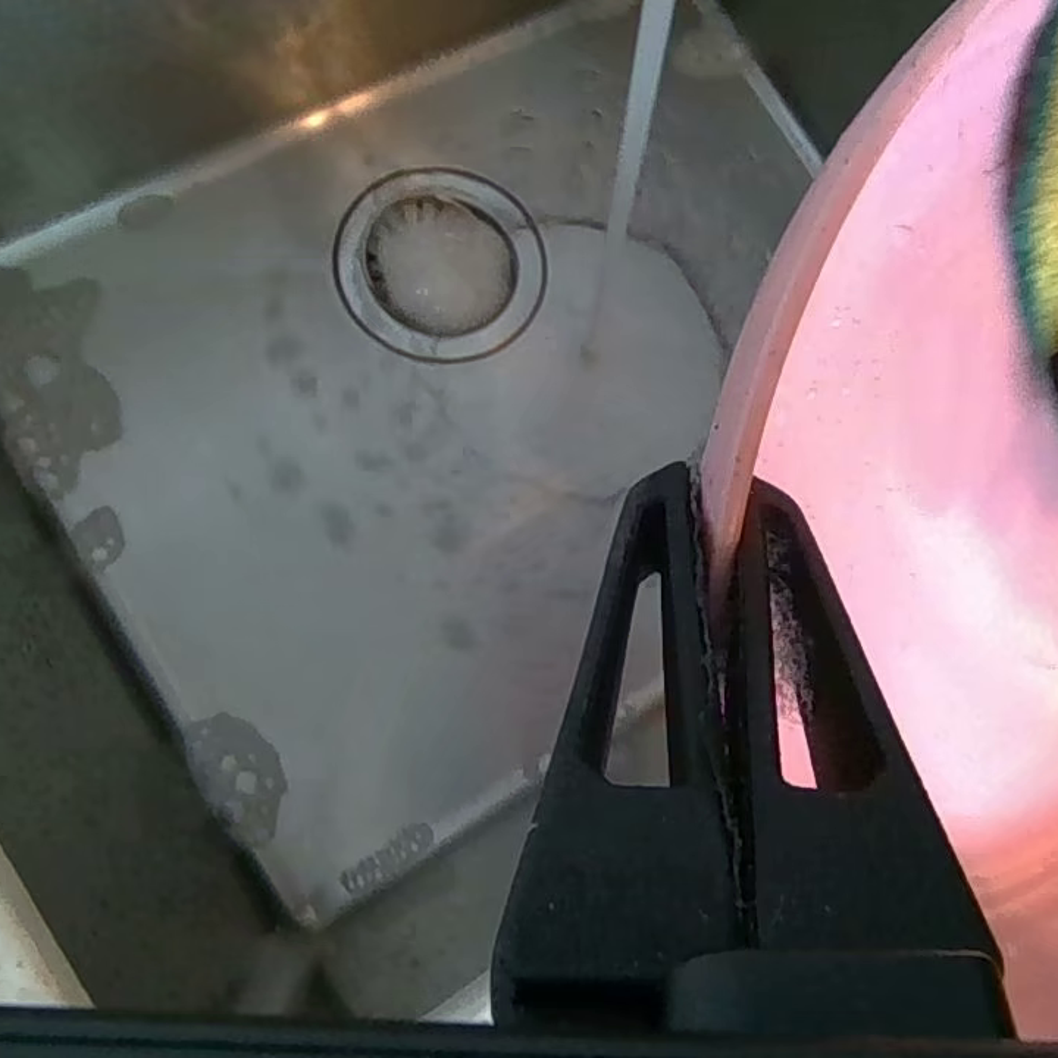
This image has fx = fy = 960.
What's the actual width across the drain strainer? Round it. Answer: 12 cm
